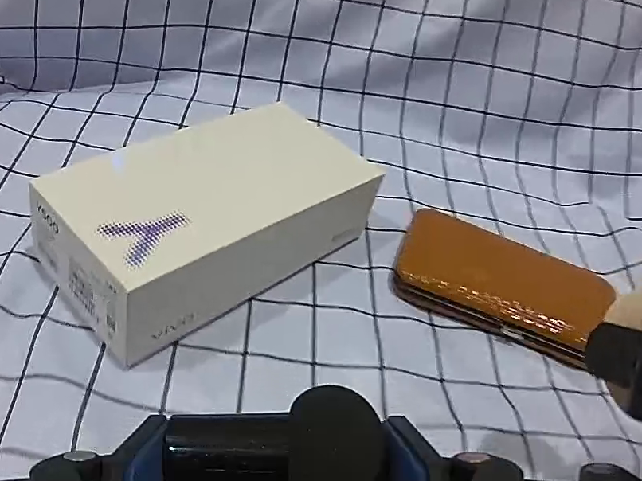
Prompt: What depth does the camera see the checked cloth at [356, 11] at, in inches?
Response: 18 in

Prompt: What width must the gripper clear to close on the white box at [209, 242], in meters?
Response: 0.10 m

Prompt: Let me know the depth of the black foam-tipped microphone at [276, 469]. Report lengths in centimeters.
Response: 13 cm

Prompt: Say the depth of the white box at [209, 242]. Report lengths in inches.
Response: 10 in

